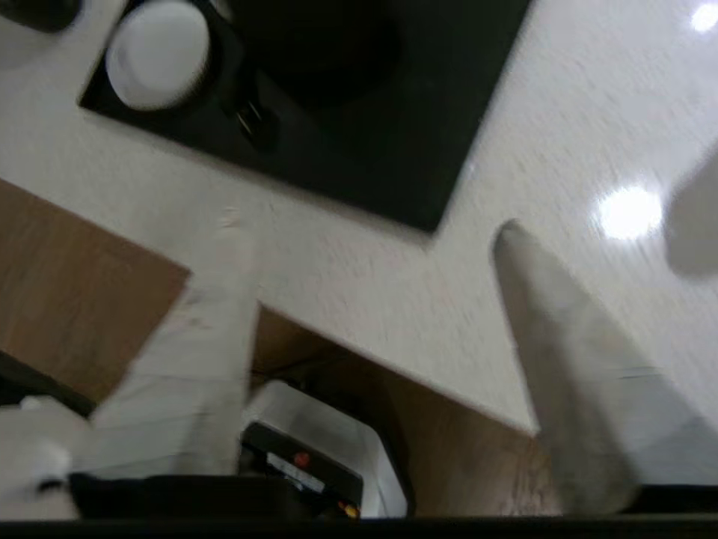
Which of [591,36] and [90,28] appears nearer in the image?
[591,36]

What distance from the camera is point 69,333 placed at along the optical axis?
51.63 inches

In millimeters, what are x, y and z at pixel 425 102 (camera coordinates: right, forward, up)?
(49, 357, 124)

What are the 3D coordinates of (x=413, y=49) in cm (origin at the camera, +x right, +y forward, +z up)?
(4.1, 36.6, 16.7)

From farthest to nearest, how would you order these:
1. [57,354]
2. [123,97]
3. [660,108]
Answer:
[57,354], [123,97], [660,108]

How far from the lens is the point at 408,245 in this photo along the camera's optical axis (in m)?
0.346

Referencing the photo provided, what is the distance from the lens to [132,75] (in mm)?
422

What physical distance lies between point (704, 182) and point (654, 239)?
4.7 cm

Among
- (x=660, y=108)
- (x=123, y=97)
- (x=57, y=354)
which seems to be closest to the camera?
(x=660, y=108)

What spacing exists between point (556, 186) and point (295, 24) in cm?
21.3

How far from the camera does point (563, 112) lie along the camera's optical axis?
0.335 meters

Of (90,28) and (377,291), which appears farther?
(90,28)

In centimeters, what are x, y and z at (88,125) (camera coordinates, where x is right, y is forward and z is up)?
(-25.6, 43.8, 13.6)

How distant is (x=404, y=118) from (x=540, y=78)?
99mm

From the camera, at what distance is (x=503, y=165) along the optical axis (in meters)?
0.340

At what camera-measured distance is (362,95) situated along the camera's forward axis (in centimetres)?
37.2

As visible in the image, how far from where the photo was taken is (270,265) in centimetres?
37.5

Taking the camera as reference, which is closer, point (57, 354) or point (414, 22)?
point (414, 22)

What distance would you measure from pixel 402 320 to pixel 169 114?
10.76 inches

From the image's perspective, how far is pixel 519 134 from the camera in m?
0.341

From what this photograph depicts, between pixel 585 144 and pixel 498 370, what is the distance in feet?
0.533

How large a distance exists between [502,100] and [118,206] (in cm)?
33.1

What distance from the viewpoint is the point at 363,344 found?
347 mm
